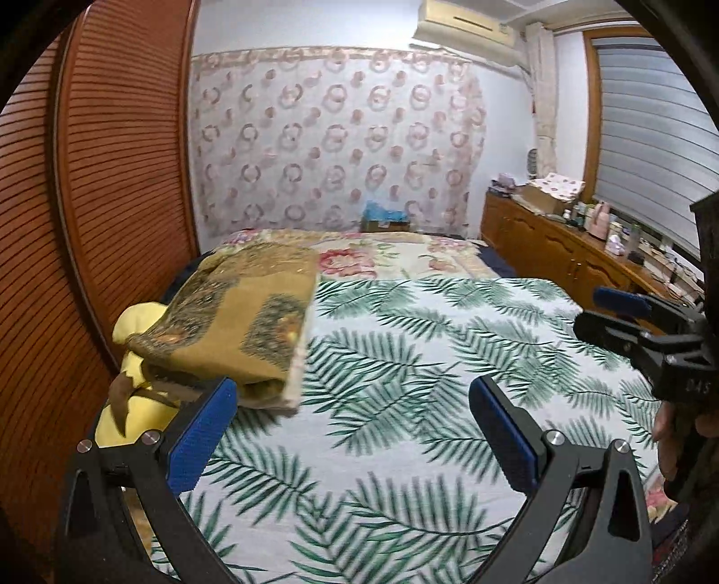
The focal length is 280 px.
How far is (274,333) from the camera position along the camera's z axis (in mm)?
269

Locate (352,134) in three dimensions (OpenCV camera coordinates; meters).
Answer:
(-0.007, -1.225, 1.749)

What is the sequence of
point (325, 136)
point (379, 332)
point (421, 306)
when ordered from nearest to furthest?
point (379, 332), point (421, 306), point (325, 136)

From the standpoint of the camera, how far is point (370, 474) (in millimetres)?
206

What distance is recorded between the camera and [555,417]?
0.243m

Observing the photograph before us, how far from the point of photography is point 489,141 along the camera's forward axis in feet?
5.853

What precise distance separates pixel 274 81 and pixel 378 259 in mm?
1579

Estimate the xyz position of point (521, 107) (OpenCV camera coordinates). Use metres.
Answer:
(1.435, -1.673, 1.597)

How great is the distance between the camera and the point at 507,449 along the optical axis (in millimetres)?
75

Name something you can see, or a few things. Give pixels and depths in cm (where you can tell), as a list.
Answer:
- yellow cloth [135,404]: 30.0 cm
- patterned curtain [336,148]: 179.8 cm
- wooden dresser [562,252]: 127.3 cm
- brown slatted wardrobe [90,202]
- palm-leaf sheet [405,381]: 29.9 cm

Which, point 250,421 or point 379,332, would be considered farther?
point 379,332

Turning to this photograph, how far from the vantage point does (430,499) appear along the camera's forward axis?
7.23 inches

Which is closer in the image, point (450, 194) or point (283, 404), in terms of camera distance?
point (283, 404)

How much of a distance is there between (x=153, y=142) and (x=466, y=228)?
7.324ft

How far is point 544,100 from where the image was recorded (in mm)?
1318

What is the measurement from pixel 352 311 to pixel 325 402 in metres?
0.165

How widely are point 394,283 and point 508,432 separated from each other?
0.410 metres

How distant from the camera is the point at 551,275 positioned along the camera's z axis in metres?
1.387
